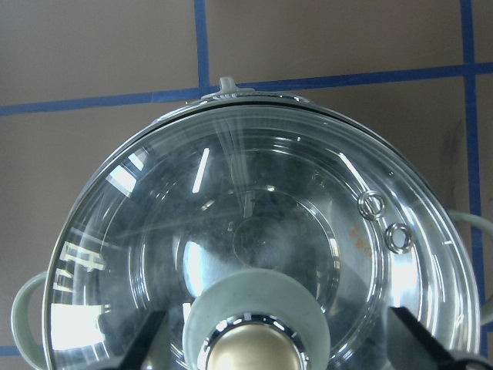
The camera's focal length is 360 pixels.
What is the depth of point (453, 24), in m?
0.318
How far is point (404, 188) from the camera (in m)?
0.193
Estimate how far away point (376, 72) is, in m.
0.323
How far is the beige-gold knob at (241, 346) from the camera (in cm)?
14.7
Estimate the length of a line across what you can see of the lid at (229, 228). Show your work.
Physical size ≈ 21.4 cm
Edges: (63, 229), (453, 227)
Size in the image = sqrt((453 - 63)^2 + (229 - 227)^2) = 390 px
